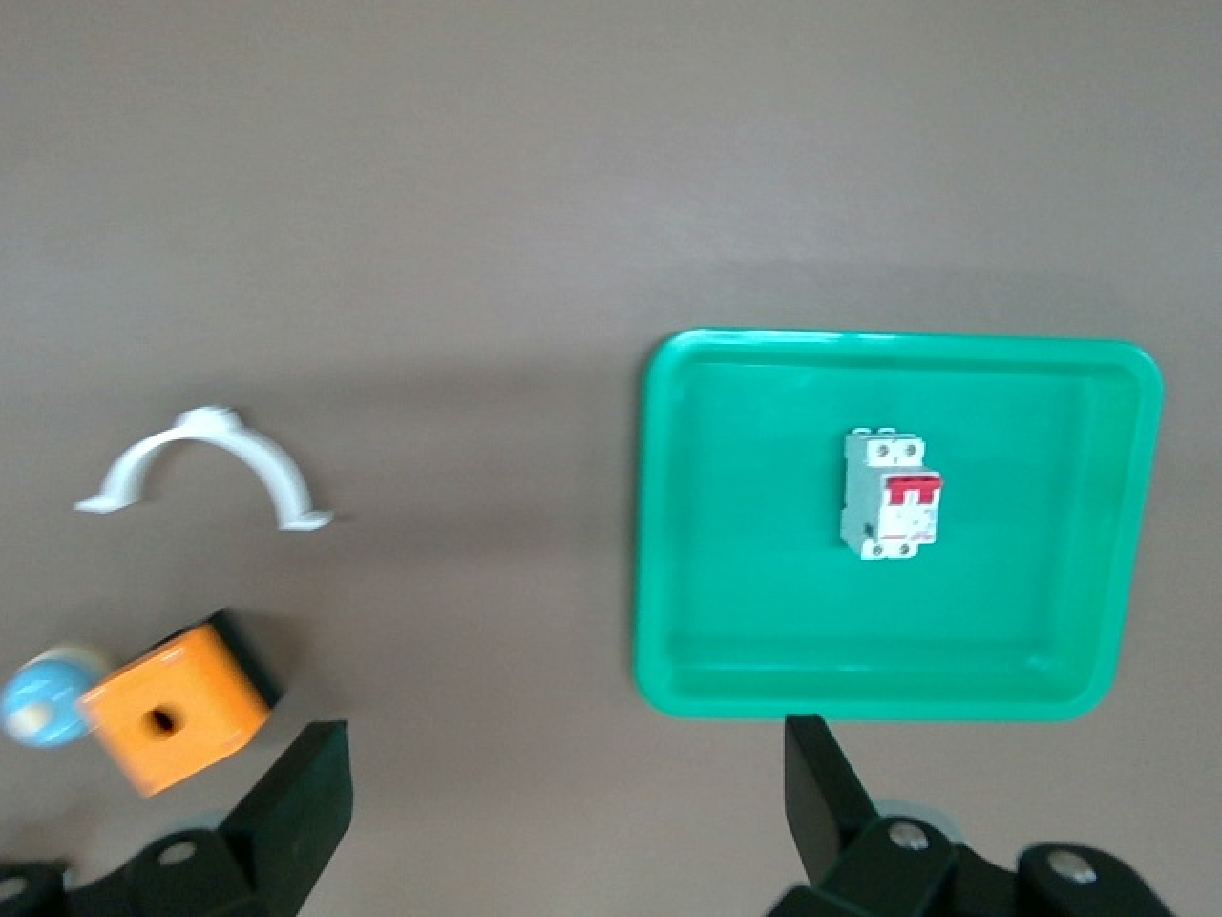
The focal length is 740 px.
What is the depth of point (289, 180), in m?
0.457
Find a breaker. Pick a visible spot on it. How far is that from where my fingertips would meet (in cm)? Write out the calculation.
Where the fingertips would meet: pixel (566, 730), depth ≈ 16.4 cm
Breaker: pixel (892, 495), depth ≈ 43.6 cm
Forward = object depth − fingertip depth = 43.6 − 16.4 = 27.2 cm
Right of the fingertips ≈ 17.5 cm
Down from the fingertips ≈ -4.0 cm
Distance = √(forward² + right² + down²) = √(27.2² + 17.5² + (-4.0)²) = 32.6 cm
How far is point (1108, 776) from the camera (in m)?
0.556
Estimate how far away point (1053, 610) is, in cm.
52.6
